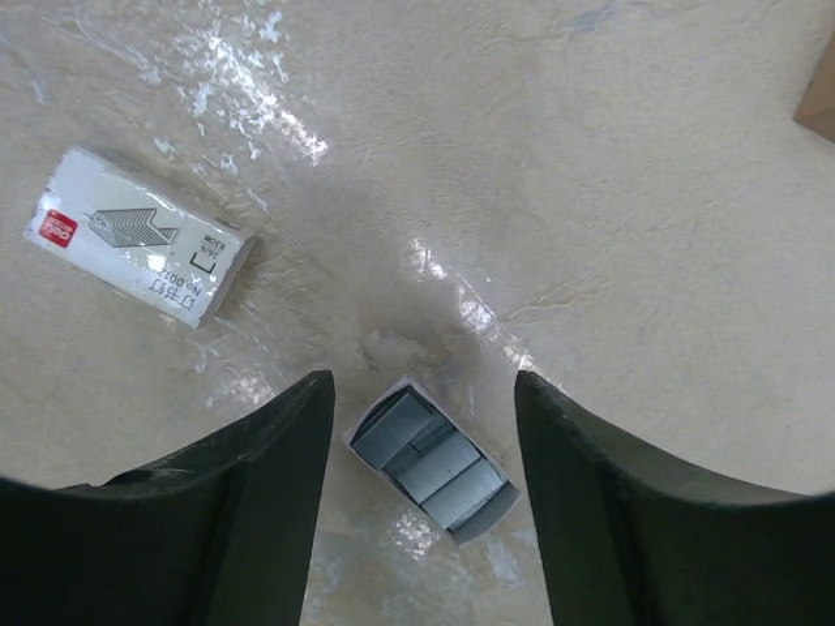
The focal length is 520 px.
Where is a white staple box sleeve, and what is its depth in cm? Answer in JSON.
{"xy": [141, 254], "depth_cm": 14.6}
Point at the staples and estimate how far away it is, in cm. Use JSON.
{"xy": [435, 462], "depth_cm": 17.0}
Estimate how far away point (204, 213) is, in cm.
15.1
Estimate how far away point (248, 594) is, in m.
0.079
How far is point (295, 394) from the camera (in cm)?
12.1
